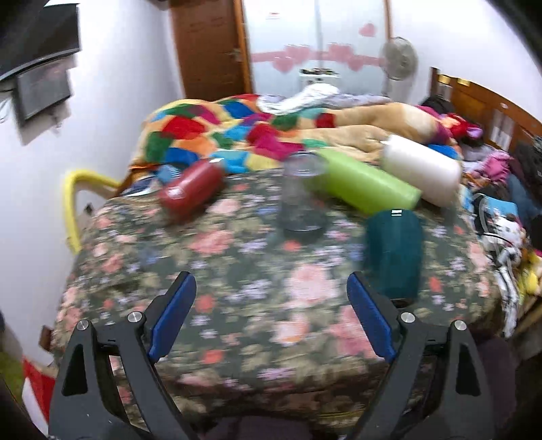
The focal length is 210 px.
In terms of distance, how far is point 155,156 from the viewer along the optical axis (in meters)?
0.638

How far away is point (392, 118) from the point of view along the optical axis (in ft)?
1.879

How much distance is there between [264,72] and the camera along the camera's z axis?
170.4cm

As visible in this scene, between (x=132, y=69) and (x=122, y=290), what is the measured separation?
203.6 centimetres

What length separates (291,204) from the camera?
0.812ft

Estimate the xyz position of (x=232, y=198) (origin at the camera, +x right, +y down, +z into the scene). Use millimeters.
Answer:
(-63, -32, 334)

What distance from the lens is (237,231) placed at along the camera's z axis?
28.3 centimetres

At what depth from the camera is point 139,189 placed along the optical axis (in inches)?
23.95

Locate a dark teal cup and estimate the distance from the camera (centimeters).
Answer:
(393,252), 16.4 centimeters

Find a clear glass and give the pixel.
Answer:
(303, 195)

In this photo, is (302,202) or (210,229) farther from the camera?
(210,229)

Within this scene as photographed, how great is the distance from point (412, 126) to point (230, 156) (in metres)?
0.624

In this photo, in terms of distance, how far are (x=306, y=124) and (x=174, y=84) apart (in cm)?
242.6

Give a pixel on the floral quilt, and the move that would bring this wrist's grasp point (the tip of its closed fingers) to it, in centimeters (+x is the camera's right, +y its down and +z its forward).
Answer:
[237, 278], offset (-3.9, 3.4, 10.0)

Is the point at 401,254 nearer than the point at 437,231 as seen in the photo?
Yes

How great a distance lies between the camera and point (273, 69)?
167.5 cm

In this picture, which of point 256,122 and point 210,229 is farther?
point 256,122

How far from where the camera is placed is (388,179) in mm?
234

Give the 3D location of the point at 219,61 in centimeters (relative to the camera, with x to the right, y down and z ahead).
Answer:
(-64.9, -195.6, 199.3)

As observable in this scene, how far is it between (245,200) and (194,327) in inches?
7.91
